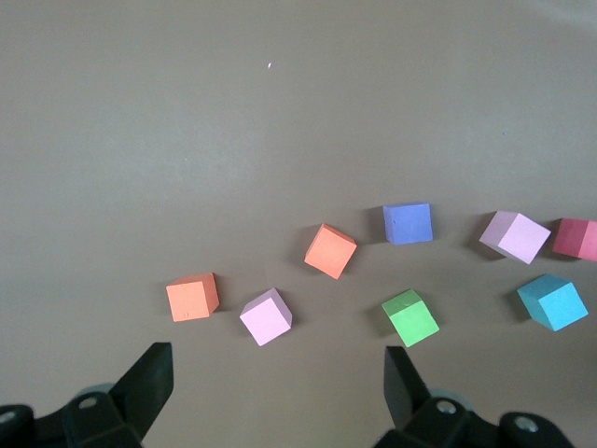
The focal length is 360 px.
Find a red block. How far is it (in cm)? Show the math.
Position in the image: (578, 239)
Edge pixels: (574, 257), (580, 219)
Span in the image = sqrt((580 - 574)^2 + (257 - 219)^2) = 38 px
Real span: about 6.1 cm
Depth = focal length * real span / span in the image = 360 * 6.1 / 38 = 57.8 cm
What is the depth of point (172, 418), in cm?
66.8
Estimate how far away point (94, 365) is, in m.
0.657
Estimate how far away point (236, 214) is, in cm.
62.0
